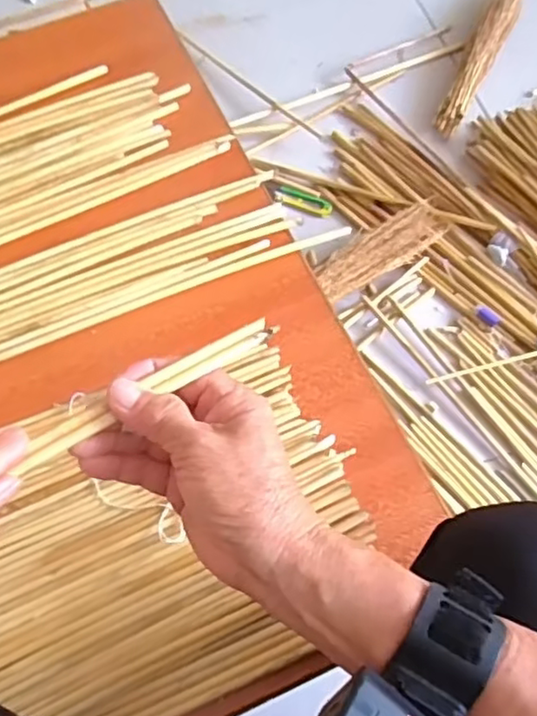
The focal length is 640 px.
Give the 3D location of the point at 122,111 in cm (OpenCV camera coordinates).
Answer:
(-14.7, -24.7, 65.5)

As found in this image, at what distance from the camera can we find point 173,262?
1.943 feet

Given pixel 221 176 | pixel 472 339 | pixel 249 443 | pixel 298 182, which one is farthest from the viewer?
pixel 298 182

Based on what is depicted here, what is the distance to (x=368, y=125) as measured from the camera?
0.971m

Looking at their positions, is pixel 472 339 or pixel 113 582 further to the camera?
pixel 472 339

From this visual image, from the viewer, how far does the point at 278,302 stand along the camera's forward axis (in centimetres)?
57.1

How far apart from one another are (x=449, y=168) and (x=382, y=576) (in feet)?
2.517

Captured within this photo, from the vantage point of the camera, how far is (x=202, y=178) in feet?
2.060

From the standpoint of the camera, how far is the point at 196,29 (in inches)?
41.76

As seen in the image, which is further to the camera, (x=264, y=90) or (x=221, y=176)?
(x=264, y=90)

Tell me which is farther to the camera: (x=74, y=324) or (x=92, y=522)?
(x=74, y=324)

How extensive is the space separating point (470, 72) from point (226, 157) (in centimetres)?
51.7

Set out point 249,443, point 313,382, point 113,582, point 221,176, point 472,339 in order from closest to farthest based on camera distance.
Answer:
1. point 249,443
2. point 113,582
3. point 313,382
4. point 221,176
5. point 472,339

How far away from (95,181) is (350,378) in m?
0.315

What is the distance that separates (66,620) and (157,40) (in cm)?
59.5

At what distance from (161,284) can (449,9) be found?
784 millimetres

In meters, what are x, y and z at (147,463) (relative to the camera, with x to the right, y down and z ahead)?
(-0.068, 0.059, 0.353)

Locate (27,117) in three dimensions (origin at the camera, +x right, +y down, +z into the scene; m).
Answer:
(-0.245, -0.243, 0.657)

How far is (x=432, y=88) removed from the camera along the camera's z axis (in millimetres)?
1013

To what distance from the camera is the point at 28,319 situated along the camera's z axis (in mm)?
563

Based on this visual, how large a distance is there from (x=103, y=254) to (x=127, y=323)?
0.246 feet

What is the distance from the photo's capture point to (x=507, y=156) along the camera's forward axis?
923 mm

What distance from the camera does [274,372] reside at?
0.535m
